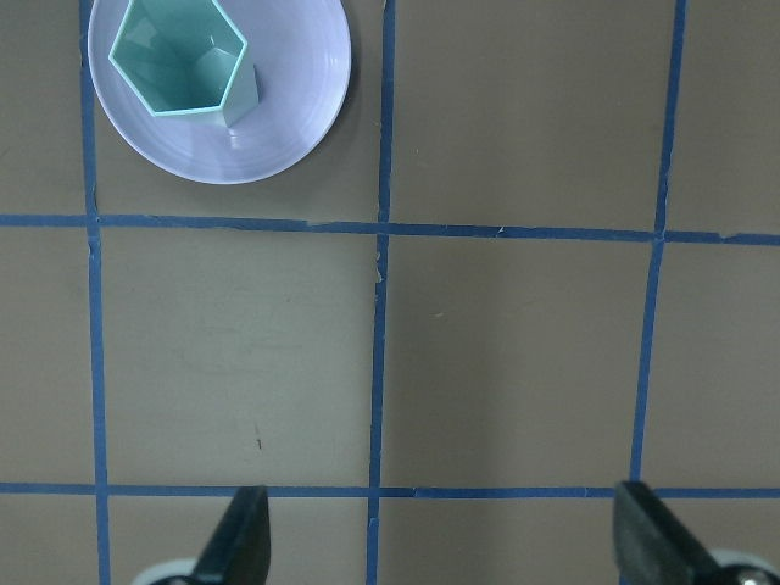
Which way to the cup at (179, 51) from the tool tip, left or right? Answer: The cup at (179, 51)? left.
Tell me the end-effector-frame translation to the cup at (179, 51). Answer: The gripper should go 17.7cm left, 21.0cm up and 29.2cm forward.
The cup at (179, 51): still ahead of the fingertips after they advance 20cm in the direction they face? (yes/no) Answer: yes
